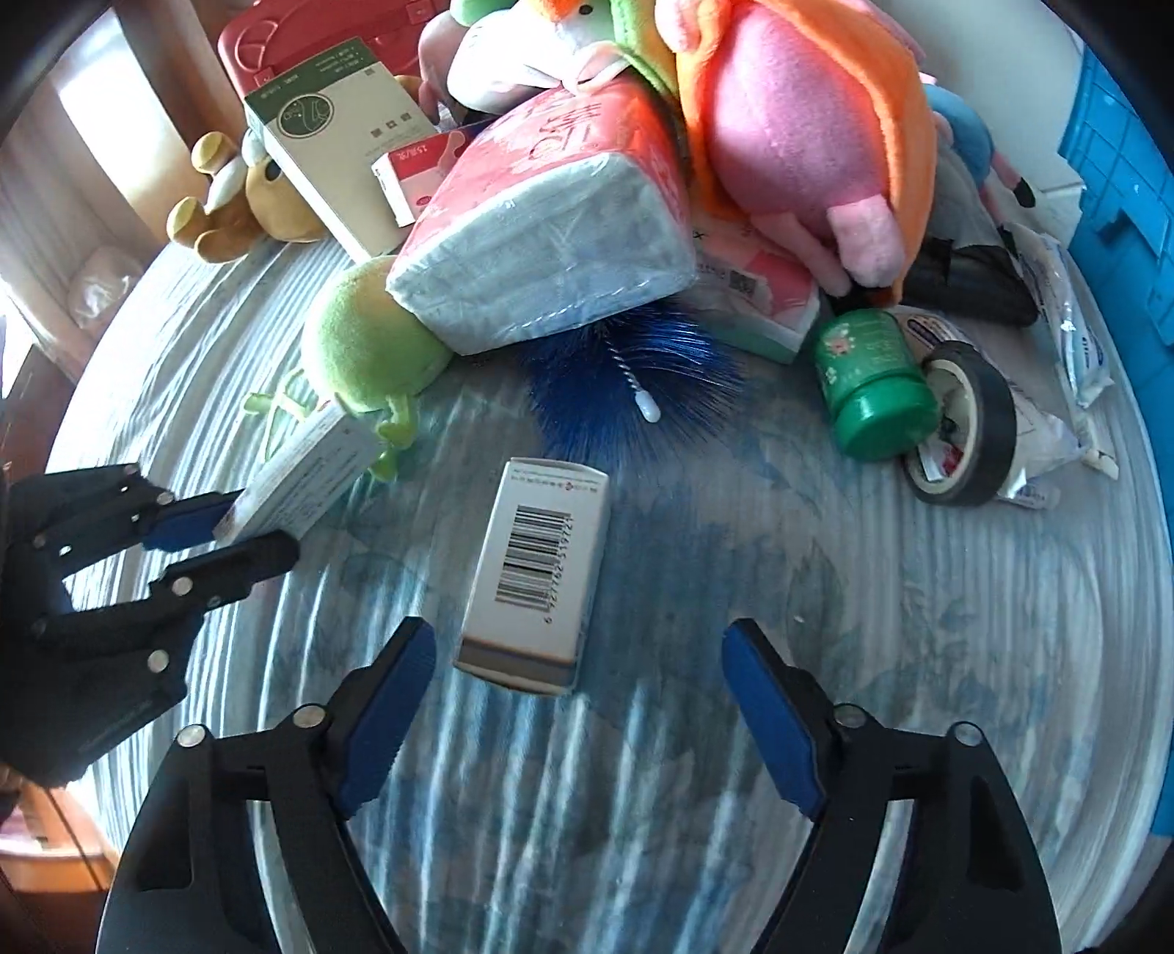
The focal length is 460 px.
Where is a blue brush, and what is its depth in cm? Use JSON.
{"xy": [639, 368], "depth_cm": 12.9}
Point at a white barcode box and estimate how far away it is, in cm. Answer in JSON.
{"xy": [540, 566], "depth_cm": 11.2}
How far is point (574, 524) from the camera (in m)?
0.115
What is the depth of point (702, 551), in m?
0.134
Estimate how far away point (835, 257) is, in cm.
11.1
